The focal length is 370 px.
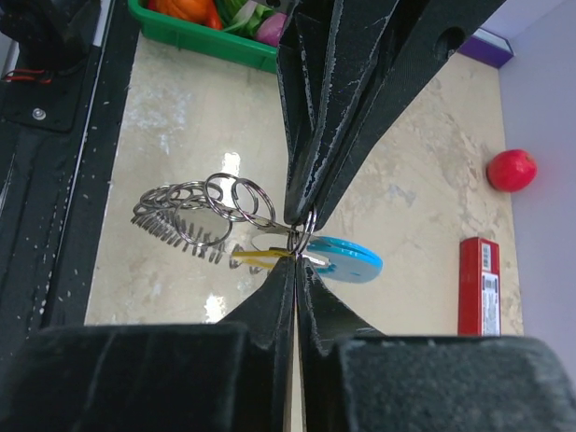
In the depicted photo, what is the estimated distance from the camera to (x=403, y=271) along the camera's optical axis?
0.583 m

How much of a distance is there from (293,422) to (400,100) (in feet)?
1.533

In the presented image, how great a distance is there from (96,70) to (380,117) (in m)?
0.492

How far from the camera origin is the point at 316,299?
0.098 meters

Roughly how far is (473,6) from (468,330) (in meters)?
0.583

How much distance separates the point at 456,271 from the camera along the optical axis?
619mm

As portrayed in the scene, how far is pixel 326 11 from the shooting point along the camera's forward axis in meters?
0.136

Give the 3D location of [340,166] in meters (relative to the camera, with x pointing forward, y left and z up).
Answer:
(0.130, -0.019, 0.017)

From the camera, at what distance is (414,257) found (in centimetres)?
59.7

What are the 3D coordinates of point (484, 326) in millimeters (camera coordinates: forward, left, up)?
(562, -308, -173)

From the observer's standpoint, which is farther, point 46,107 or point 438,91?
point 438,91

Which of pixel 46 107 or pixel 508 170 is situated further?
pixel 508 170

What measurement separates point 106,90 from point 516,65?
0.773 meters

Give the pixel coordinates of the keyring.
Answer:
(203, 210)

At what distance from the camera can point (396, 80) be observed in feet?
0.375

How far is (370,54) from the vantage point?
110mm

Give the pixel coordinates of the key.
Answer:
(259,256)

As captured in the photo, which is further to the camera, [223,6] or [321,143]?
[223,6]

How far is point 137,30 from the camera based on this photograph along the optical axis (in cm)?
52.1
